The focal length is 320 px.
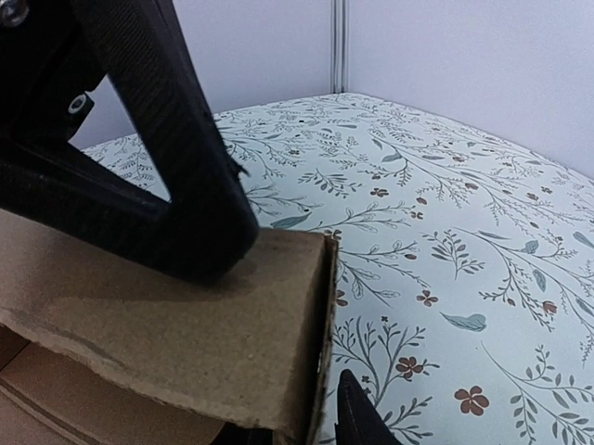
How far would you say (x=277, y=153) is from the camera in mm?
365

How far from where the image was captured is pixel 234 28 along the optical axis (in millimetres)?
536

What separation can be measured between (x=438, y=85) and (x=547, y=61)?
0.712 ft

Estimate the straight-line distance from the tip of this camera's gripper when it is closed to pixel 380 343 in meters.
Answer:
0.069

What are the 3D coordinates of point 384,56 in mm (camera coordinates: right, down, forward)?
(182, -348, 591)

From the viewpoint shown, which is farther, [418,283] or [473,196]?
[473,196]

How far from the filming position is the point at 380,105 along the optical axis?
1.918 feet

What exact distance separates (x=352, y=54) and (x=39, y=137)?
73.1cm

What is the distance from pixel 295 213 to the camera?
252 millimetres

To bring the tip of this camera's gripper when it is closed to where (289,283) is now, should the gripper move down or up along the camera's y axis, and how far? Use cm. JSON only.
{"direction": "up", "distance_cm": 4.1}

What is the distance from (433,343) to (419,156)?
264 mm

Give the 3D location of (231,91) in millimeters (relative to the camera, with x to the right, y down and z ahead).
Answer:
(-136, -263, 599)

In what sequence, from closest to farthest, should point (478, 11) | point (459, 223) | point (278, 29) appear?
point (459, 223), point (478, 11), point (278, 29)

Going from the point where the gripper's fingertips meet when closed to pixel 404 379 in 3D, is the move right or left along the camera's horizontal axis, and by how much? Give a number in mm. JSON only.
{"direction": "right", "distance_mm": 48}

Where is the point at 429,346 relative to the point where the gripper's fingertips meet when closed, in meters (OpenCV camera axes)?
(0.066, 0.012, 0.051)

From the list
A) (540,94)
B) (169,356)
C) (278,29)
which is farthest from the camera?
(278,29)

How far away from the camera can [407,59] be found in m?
0.548

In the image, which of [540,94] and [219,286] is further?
[540,94]

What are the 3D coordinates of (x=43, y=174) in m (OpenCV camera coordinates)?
(-0.047, -0.008, 0.045)

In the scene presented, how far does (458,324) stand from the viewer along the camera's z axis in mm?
153

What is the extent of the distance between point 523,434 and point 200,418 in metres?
0.144

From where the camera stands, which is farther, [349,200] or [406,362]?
[349,200]

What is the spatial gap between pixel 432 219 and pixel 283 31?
0.554 meters

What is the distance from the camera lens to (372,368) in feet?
0.447

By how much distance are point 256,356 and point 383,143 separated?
0.385 m

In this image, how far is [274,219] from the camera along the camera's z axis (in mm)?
246

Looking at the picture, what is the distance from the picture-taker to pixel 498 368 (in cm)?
12.7
